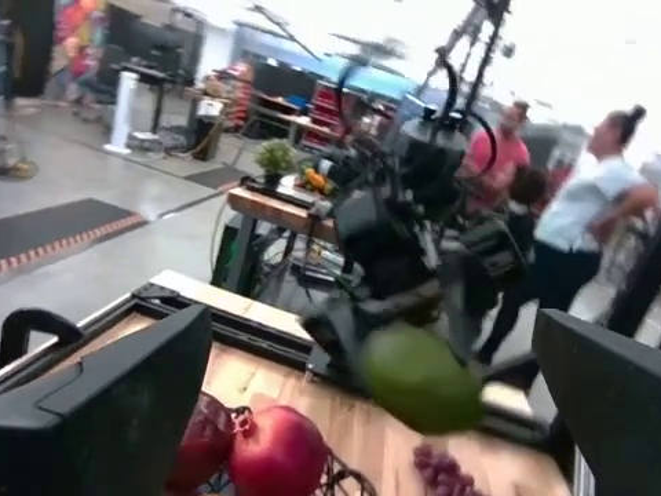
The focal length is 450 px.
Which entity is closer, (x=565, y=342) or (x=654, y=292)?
(x=565, y=342)

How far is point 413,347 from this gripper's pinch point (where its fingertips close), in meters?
0.248

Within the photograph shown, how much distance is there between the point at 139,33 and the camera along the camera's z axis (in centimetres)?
524.8

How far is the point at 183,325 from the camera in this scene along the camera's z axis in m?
0.092

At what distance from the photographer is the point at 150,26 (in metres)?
5.231

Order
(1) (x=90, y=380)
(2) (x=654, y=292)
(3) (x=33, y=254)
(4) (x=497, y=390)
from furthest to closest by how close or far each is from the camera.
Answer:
1. (3) (x=33, y=254)
2. (4) (x=497, y=390)
3. (2) (x=654, y=292)
4. (1) (x=90, y=380)

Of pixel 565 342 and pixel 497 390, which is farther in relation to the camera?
pixel 497 390

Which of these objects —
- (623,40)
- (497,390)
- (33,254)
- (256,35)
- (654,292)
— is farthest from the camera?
(256,35)

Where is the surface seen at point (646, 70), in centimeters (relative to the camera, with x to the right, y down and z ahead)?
(309.3, -173.3, 425.4)

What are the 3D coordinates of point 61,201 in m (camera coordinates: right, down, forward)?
(-2.010, -0.344, 3.358)

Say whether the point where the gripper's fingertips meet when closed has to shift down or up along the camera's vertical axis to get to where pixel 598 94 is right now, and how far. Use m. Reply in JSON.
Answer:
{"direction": "up", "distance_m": 1.615}

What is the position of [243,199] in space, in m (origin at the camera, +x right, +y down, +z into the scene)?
(-0.337, -0.189, 1.736)

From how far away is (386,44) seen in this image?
5.118m

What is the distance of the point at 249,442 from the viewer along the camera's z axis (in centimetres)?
35.3

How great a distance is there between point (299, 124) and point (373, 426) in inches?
203.97

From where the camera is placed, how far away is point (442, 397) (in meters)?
0.324

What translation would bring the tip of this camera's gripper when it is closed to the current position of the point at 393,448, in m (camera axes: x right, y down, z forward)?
(0.073, 0.256, 0.498)

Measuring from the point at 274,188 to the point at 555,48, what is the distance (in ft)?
13.658

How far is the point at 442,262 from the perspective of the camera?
14.57 inches

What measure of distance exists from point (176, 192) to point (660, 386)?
4623mm

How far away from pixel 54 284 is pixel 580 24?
511.2 cm

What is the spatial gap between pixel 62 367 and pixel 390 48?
17.269 feet

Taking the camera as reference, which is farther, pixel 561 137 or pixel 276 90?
pixel 276 90

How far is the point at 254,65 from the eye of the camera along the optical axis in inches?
213.48

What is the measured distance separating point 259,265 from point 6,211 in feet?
6.307

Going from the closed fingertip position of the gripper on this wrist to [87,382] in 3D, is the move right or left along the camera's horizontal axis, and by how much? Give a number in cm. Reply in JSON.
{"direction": "left", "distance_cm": 4.9}

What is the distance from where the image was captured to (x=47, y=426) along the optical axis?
5.6cm
